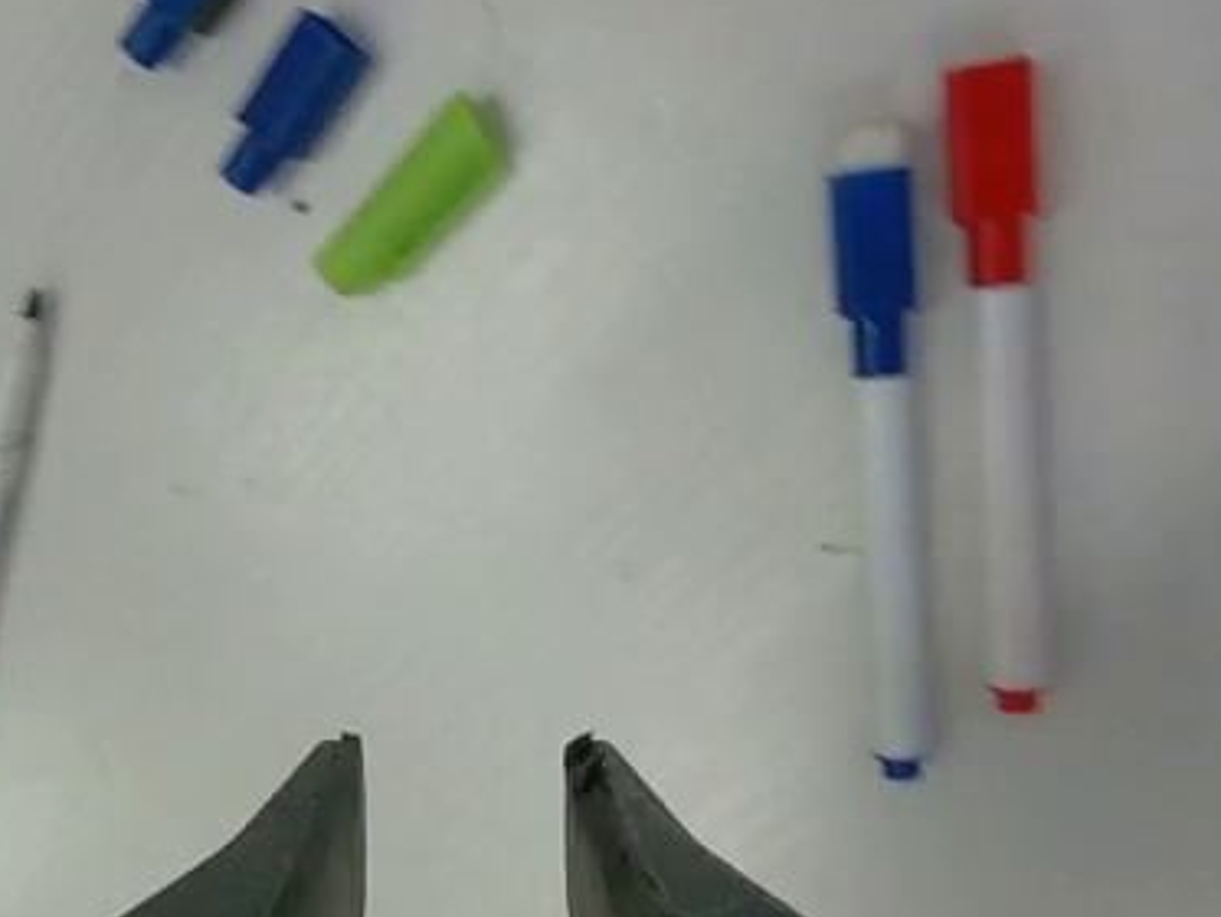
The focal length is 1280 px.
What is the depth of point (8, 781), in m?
0.307
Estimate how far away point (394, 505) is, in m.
0.255
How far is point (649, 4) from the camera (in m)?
0.217
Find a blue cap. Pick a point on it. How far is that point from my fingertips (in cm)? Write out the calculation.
Where the fingertips would meet: at (465, 758), depth ≈ 14.9 cm
Blue cap: at (309, 76), depth ≈ 22.9 cm
Forward = object depth − fingertip depth = 22.9 − 14.9 = 8.0 cm
Right of the fingertips ≈ -2.9 cm
Down from the fingertips ≈ -11.3 cm
Distance = √(forward² + right² + down²) = √(8.0² + (-2.9)² + (-11.3)²) = 14.1 cm
